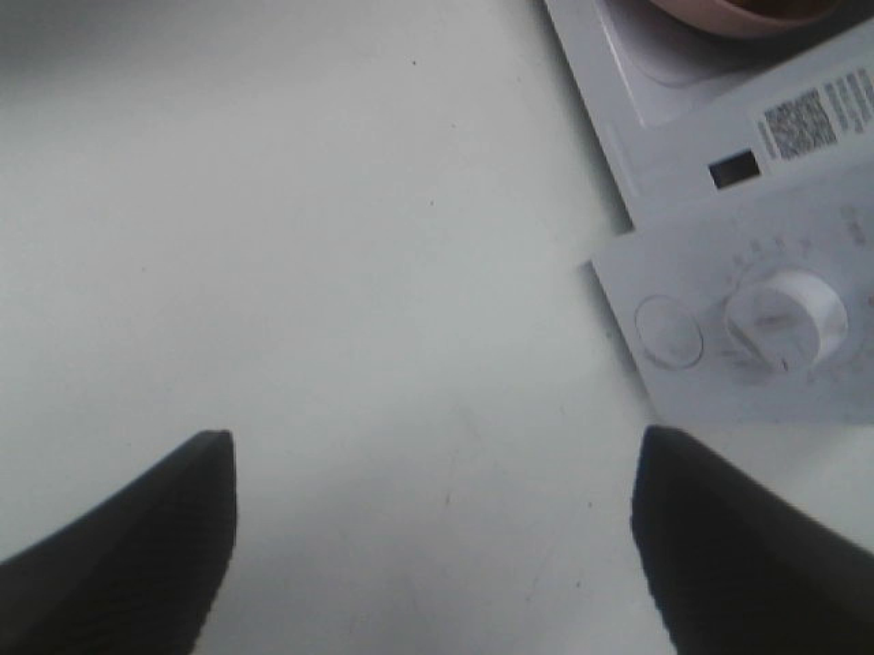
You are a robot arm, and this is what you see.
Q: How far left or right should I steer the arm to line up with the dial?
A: Right 12.4 cm
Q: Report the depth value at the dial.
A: 24.0 cm
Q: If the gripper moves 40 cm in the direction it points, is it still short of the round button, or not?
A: No
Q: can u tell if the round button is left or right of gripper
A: Right
